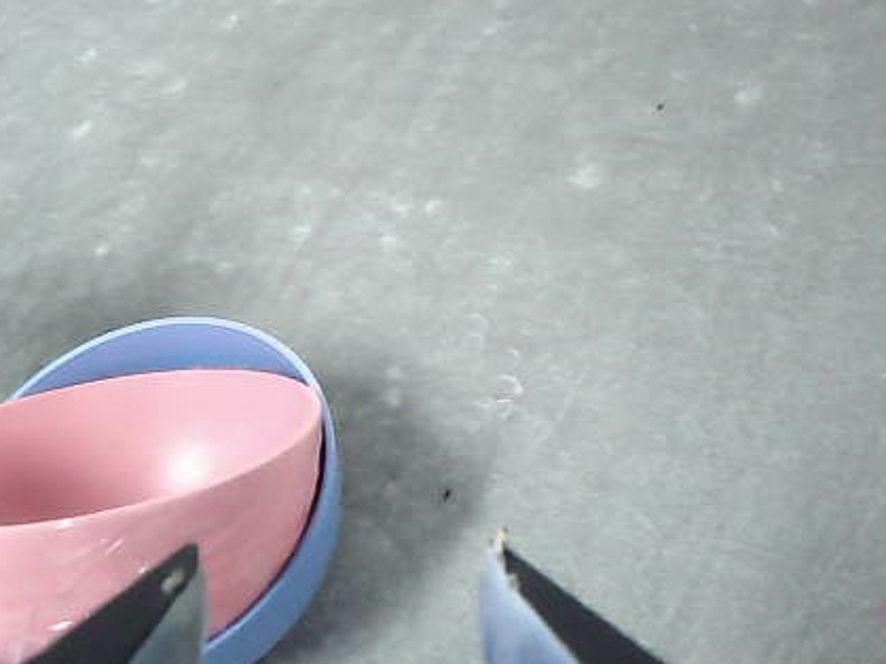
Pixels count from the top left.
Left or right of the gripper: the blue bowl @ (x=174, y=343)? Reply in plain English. Looks like left.
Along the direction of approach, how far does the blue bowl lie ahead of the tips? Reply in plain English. I'd say 24.8 cm.
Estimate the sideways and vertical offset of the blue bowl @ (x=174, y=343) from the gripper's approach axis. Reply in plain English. It's 6.8 cm left and 5.1 cm down.
